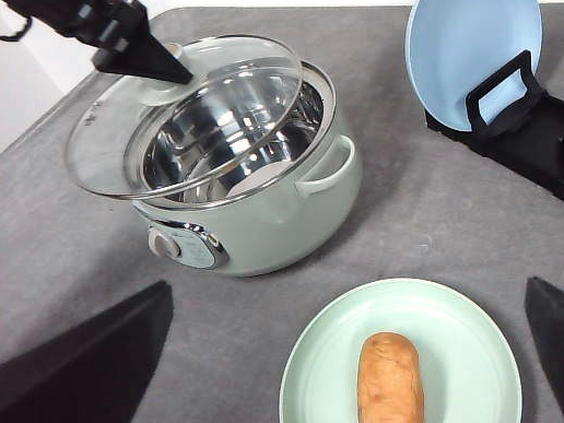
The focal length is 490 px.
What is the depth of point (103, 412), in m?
0.086
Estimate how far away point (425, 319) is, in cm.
46.2
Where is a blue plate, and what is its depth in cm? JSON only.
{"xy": [474, 19], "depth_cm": 59.2}
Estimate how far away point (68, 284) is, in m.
0.614
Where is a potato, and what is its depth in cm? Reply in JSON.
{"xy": [389, 386], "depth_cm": 38.3}
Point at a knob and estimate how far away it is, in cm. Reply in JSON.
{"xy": [163, 246], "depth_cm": 49.4}
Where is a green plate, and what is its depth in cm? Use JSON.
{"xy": [469, 375], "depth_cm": 42.0}
